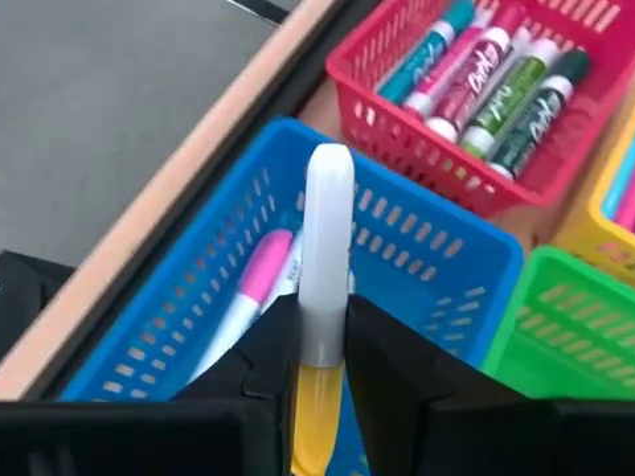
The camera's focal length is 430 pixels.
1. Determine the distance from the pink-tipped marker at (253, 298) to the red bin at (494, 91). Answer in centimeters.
17.3 cm
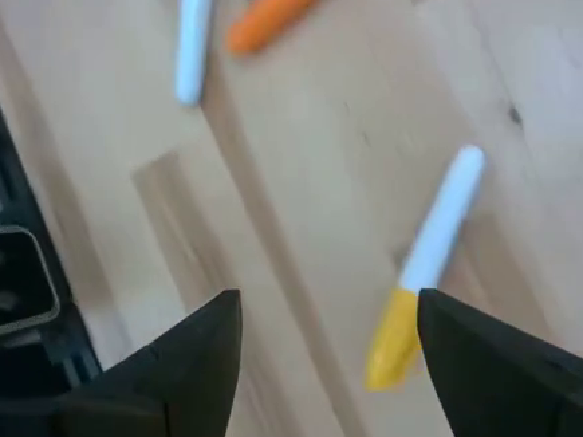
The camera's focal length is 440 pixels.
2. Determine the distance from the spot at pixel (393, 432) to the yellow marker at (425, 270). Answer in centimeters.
6.3 cm
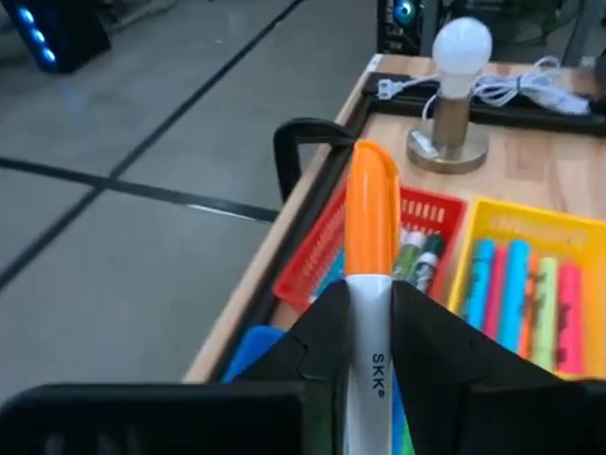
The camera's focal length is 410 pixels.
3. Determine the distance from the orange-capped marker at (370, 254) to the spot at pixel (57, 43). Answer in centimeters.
373.1 cm
